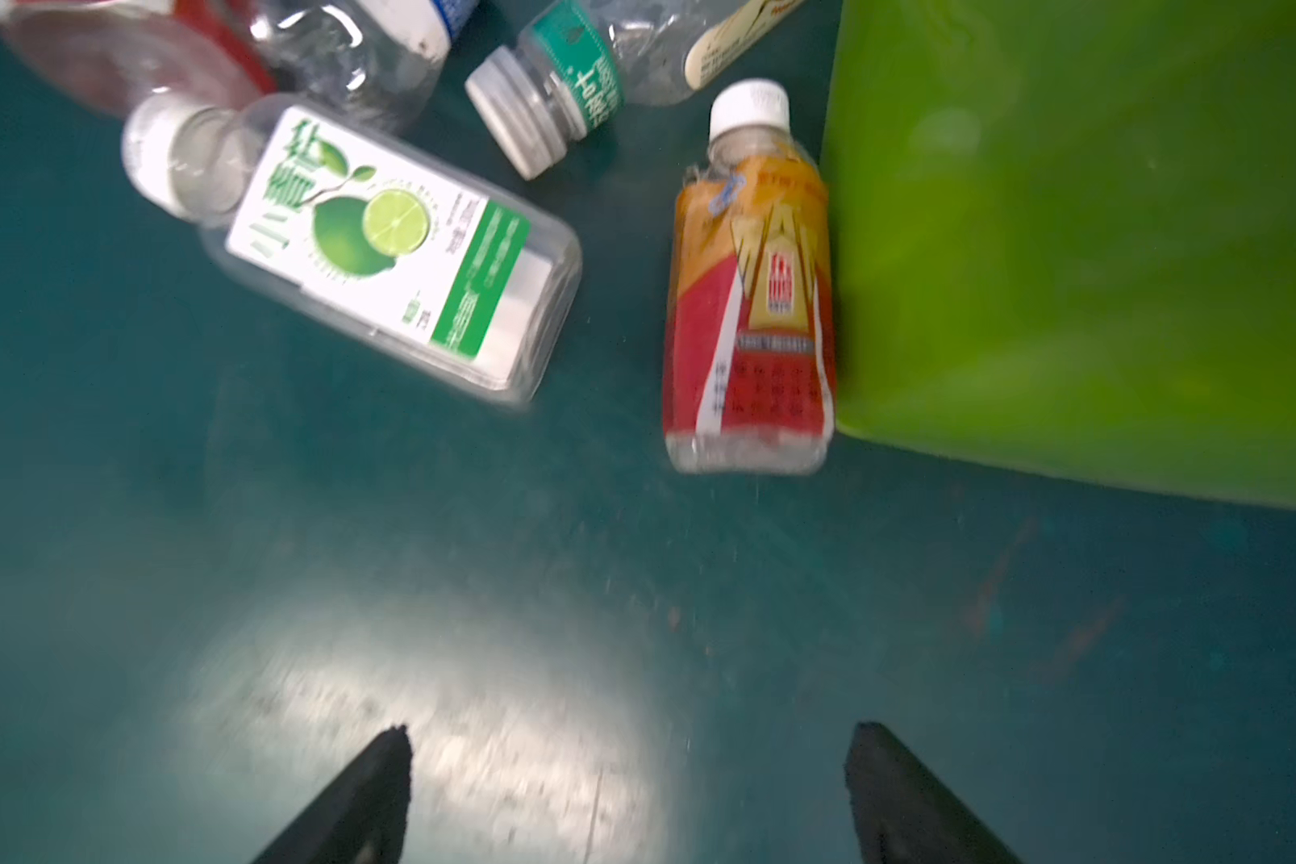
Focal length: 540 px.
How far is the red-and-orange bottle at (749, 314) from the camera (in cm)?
18.0
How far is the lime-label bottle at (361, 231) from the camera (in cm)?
18.3
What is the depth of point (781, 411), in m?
0.179
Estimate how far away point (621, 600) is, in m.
0.234
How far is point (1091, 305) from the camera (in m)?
0.104
